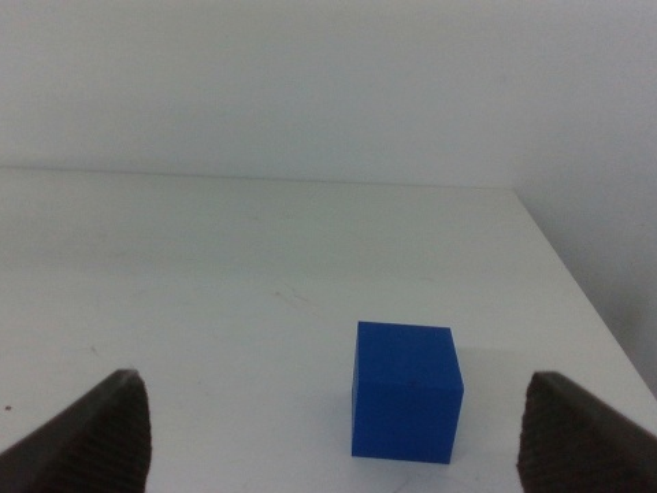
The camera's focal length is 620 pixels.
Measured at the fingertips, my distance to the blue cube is 17.6 cm.
